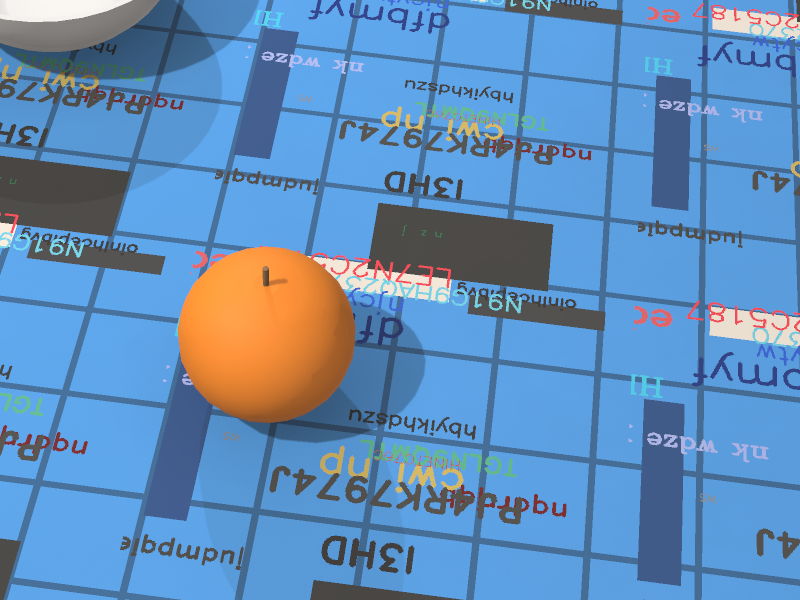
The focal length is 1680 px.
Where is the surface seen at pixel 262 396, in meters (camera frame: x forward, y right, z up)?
(0.676, -0.055, -0.039)

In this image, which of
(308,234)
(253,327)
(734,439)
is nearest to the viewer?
(253,327)

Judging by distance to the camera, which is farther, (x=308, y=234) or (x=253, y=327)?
(x=308, y=234)

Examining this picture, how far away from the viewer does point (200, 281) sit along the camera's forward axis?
2.268 feet

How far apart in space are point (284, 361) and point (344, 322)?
34 mm

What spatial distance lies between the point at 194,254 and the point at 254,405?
4.62 inches

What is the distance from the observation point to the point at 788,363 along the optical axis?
29.56 inches

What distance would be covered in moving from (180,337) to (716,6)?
0.371m

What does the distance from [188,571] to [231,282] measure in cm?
11.7

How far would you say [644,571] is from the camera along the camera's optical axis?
68.3 centimetres

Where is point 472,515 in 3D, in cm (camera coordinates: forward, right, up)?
(69.5, 3.0, -8.9)

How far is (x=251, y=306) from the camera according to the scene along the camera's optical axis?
671 mm

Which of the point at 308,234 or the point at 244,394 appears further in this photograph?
the point at 308,234

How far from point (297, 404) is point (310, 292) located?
0.046 metres

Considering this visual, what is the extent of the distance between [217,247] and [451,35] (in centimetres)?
18.4

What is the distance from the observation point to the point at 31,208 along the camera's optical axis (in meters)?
0.784

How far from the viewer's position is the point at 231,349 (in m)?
0.669

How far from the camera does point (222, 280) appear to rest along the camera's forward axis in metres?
0.681

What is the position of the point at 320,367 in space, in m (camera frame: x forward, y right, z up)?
(0.678, -0.032, -0.027)

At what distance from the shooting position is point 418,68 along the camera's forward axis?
854mm

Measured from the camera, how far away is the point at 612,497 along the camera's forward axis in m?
0.703

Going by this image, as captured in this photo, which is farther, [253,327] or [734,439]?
[734,439]

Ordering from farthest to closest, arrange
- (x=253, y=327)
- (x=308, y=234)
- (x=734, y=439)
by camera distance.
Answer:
(x=308, y=234)
(x=734, y=439)
(x=253, y=327)
